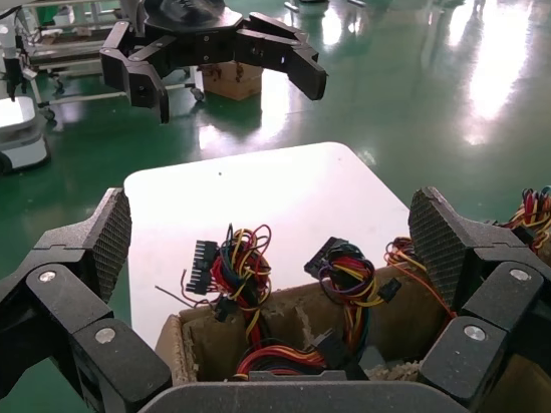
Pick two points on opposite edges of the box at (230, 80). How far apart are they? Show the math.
Actual size ≈ 38.8 cm
Edges: (202, 79), (261, 82)
Size in pixels = √((261 - 202)² + (82 - 79)²) = 59 px
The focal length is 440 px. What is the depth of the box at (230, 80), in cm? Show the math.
Distance from the camera = focal length × actual size / size in pixels = 440 × 38.8 / 59 = 289.4 cm
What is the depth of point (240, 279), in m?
0.343
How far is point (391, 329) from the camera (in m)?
0.438
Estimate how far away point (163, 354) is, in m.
0.353
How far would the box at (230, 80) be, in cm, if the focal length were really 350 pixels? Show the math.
Distance from the camera = focal length × actual size / size in pixels = 350 × 38.8 / 59 = 230.2 cm
